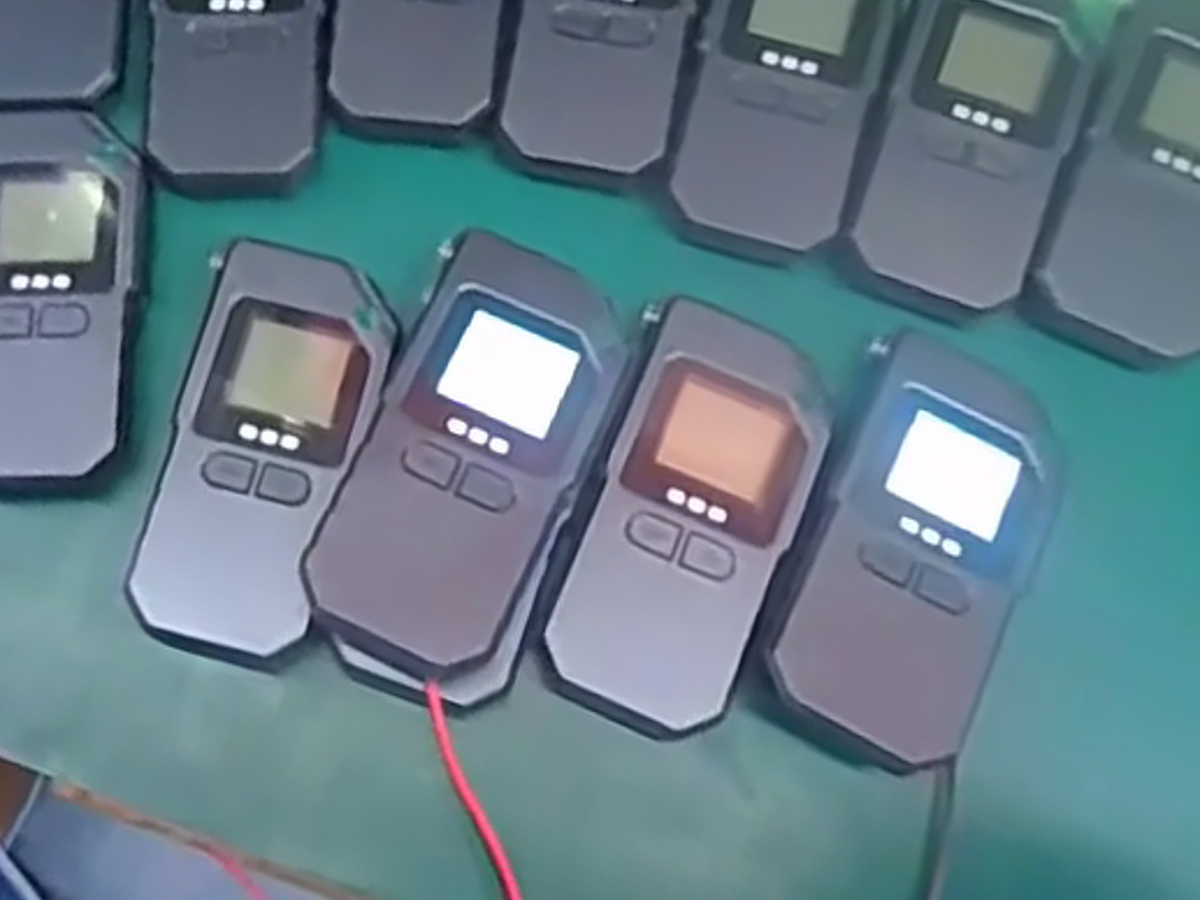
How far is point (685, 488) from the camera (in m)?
0.374
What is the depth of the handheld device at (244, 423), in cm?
39.1
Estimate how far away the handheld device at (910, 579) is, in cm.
37.0
